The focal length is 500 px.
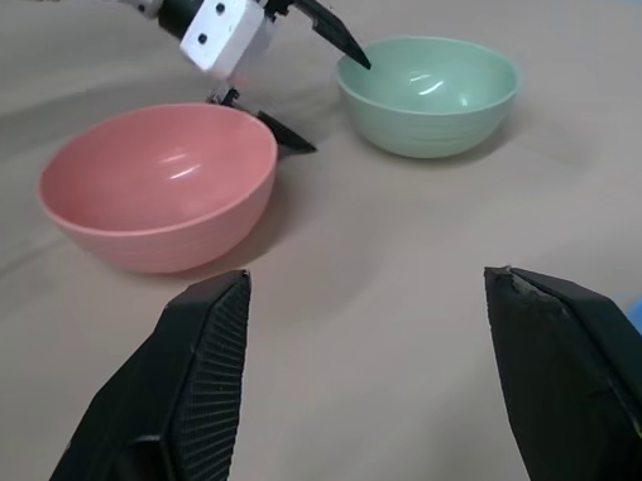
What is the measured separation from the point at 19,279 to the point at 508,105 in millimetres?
333

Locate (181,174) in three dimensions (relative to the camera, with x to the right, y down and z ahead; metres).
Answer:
(-0.097, -0.046, 0.346)

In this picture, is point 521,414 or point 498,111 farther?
point 498,111

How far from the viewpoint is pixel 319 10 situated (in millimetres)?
346

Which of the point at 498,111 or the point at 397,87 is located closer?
the point at 498,111

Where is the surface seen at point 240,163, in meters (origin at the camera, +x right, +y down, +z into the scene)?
(-0.053, -0.051, 0.330)

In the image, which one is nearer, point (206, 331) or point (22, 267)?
point (206, 331)

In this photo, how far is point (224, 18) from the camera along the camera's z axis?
0.289 metres

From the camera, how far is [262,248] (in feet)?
1.005

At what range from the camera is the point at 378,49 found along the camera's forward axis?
1.318 ft

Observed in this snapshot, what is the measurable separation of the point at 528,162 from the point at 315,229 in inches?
6.91

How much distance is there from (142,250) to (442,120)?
20.1 centimetres

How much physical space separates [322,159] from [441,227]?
0.107 meters

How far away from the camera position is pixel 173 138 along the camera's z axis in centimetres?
33.8

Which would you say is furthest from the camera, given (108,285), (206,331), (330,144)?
(330,144)

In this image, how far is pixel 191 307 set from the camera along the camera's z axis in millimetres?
77

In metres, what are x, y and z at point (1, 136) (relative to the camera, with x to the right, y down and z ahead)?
(-0.267, -0.087, 0.412)

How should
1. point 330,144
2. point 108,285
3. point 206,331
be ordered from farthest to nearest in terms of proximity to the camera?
point 330,144 → point 108,285 → point 206,331

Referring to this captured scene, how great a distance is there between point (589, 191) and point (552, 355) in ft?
1.043

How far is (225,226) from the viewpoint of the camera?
0.851ft

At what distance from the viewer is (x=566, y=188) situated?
1.143ft

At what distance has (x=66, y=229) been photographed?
24.8 cm

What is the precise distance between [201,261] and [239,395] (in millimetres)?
195
